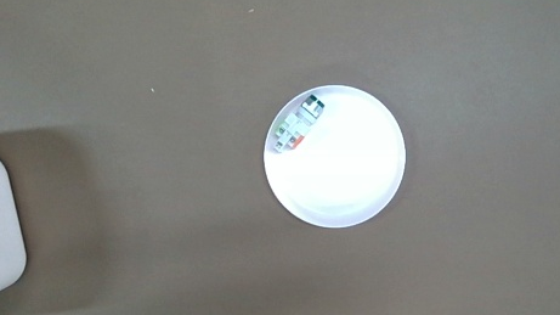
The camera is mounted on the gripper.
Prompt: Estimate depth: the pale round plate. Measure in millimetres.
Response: About 630 mm.

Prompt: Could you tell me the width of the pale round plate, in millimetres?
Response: About 184 mm.

